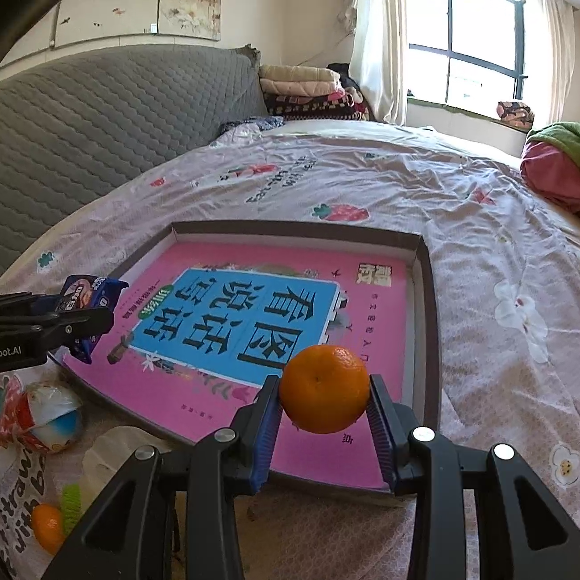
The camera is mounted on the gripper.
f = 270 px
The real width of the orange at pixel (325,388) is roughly 3.5 centimeters.
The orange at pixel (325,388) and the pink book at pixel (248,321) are 12.5 centimeters apart.
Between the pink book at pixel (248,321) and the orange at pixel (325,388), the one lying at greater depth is the pink book.
